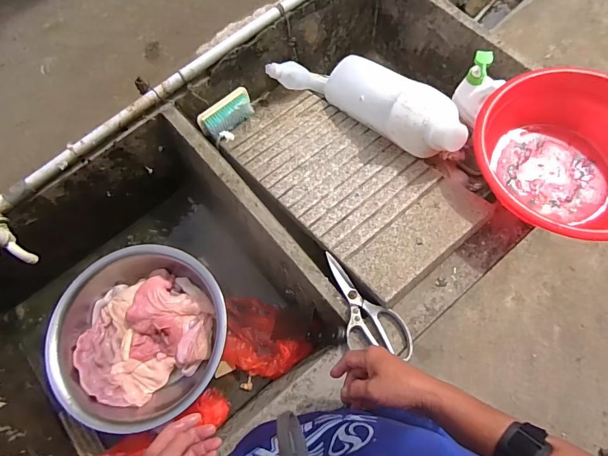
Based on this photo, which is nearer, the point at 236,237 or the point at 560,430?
the point at 236,237

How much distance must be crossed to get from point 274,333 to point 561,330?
95.7cm

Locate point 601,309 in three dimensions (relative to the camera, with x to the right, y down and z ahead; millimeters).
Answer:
(929, 256, 1237)

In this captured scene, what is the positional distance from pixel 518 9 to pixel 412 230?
1.551 m

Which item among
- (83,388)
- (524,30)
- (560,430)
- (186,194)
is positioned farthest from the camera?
(524,30)

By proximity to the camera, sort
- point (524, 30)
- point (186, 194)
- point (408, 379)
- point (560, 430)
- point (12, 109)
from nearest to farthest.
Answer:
point (408, 379)
point (186, 194)
point (560, 430)
point (12, 109)
point (524, 30)

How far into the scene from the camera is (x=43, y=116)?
1.275 metres

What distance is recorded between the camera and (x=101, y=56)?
1335mm

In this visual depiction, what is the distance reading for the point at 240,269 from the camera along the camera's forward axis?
87.9 centimetres

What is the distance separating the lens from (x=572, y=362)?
1199 millimetres

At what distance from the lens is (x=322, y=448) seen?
0.309 metres

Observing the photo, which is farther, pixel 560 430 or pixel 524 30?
pixel 524 30

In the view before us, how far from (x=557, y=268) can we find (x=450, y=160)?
0.768 m

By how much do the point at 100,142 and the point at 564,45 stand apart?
1726 millimetres

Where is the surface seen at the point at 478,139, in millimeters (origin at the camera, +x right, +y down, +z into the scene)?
(278, -141, 632)

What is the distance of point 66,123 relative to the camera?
127.9 centimetres

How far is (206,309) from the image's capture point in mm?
818

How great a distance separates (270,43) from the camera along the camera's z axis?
0.840m

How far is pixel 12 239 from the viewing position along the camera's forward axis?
698mm

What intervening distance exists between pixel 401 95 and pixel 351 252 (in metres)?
0.284

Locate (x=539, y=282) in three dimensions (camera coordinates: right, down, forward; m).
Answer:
(0.765, 0.176, 1.286)

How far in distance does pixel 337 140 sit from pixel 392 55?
1.255 ft

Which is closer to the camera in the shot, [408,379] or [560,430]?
[408,379]
